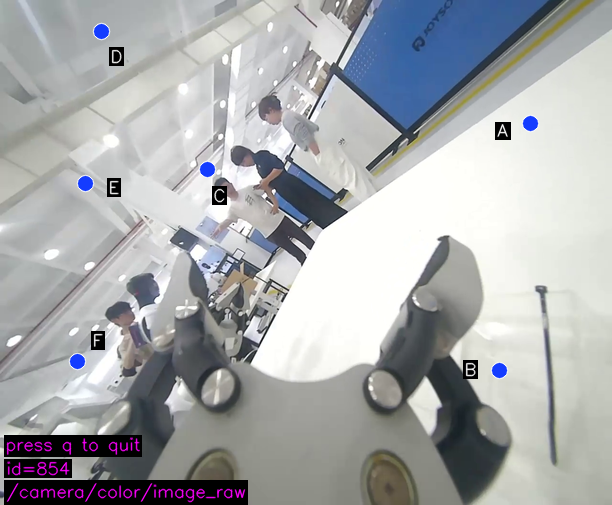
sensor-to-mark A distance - 0.27 m
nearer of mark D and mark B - Mark B
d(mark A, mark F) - 6.60 m
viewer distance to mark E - 3.35 m
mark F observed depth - 4.07 m
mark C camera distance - 5.40 m
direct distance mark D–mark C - 3.19 m
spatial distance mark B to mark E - 4.99 m
